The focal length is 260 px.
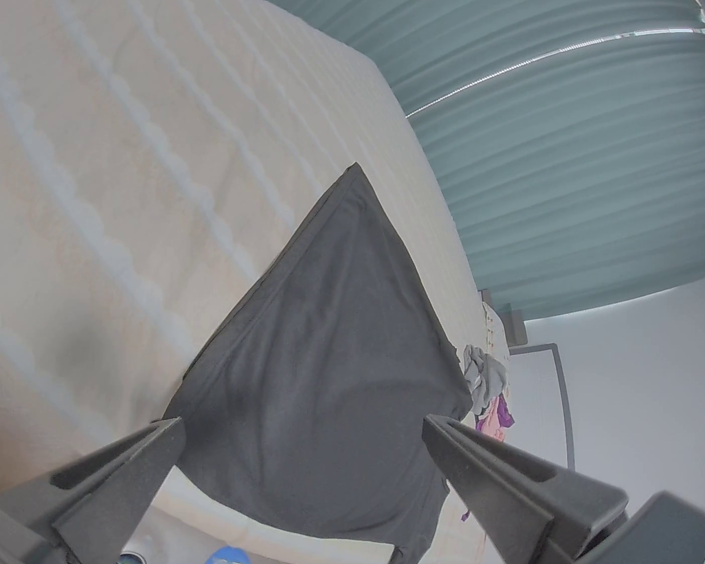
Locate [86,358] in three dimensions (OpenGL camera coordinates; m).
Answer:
(-0.132, -0.038, -0.084)

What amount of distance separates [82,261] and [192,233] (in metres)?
0.07

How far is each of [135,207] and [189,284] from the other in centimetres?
6.1

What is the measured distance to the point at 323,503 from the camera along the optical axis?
0.19 m

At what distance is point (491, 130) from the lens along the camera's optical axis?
4.334ft

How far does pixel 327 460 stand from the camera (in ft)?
0.67

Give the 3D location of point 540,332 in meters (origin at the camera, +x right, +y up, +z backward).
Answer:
(1.423, -0.354, -1.752)

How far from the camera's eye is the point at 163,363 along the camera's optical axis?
0.12 metres

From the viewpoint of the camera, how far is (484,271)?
1883mm

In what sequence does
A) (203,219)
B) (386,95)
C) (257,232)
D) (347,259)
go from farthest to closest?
(386,95) > (347,259) > (257,232) > (203,219)

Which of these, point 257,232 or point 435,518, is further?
point 435,518

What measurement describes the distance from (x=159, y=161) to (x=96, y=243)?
2.98 inches

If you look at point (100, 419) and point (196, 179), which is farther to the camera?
point (196, 179)

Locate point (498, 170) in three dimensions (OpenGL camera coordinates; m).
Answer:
(0.896, 0.670, -1.439)

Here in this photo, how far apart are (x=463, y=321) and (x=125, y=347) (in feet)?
3.11

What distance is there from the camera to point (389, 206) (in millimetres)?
502

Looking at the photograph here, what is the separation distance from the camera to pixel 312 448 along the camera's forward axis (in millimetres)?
194

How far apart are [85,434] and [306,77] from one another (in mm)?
521

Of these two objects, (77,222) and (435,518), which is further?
(435,518)

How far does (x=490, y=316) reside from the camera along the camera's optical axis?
1.57m

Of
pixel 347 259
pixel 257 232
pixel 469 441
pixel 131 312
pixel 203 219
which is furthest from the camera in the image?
pixel 347 259

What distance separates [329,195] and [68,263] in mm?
273

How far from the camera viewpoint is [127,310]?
4.25 inches
